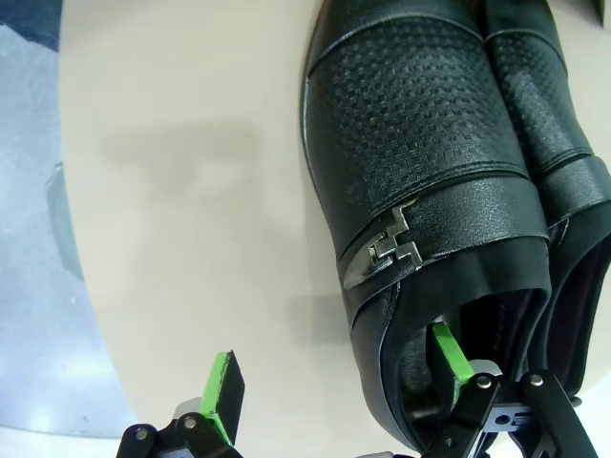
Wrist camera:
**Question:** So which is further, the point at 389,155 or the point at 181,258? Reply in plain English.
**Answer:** My answer is the point at 181,258.

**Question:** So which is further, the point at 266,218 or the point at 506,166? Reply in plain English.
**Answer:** My answer is the point at 266,218.

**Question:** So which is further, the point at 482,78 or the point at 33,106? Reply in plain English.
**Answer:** My answer is the point at 33,106.

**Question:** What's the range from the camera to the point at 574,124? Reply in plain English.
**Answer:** I'd estimate 5.2 inches.

